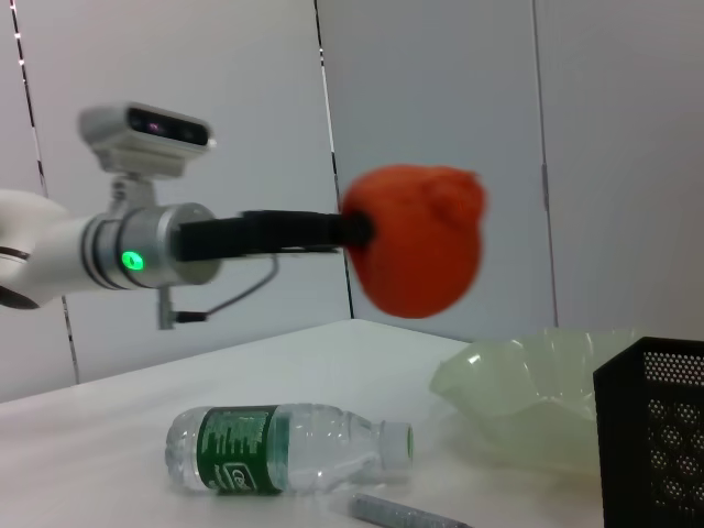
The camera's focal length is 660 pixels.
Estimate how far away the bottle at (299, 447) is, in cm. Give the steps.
True size ≈ 18.0 cm
Edge pixels: (165, 452), (411, 444)
Size in pixels = sqrt((411 - 165)^2 + (452 - 444)^2) = 246 px
Distance from the camera = focal length * true size / size in pixels = 660 * 18.0 / 246 = 48.3 cm
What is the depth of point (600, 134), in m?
0.630
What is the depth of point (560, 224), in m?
0.689
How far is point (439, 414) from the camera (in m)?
0.602
